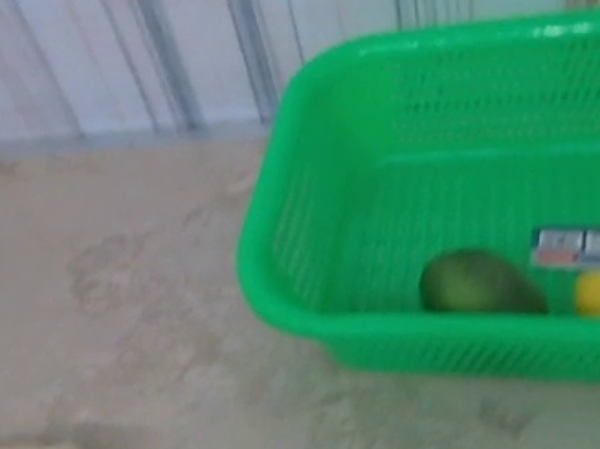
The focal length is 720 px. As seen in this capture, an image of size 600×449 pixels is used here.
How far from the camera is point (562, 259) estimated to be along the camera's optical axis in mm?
485

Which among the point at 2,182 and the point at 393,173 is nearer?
the point at 393,173

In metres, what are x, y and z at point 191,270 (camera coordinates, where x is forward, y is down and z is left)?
(0.556, 0.036, 0.084)

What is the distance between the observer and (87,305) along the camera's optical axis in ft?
1.817

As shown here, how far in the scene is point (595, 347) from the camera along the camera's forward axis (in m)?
0.349

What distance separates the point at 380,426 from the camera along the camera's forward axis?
43.4 centimetres

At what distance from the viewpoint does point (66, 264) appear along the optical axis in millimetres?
591

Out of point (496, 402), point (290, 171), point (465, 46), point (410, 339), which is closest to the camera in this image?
point (410, 339)

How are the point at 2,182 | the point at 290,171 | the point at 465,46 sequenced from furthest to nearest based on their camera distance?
1. the point at 2,182
2. the point at 465,46
3. the point at 290,171

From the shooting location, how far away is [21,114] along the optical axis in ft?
2.425

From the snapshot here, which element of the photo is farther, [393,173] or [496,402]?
[393,173]

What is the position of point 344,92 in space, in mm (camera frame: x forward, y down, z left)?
(546, -97, -31)

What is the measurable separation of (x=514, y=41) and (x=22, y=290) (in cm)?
42.2

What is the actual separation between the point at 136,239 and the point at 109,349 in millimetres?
111

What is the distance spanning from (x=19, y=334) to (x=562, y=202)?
0.415 m

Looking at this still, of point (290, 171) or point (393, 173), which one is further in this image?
point (393, 173)

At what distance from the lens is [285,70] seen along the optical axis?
2.144 ft

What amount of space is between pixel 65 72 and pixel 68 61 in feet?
0.047

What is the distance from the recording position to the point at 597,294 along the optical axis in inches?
16.21

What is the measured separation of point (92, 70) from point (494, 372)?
46.6cm

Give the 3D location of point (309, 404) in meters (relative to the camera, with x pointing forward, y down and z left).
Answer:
(0.454, 0.114, -0.005)

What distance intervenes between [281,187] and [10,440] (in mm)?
257

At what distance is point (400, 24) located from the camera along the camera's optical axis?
60.5cm
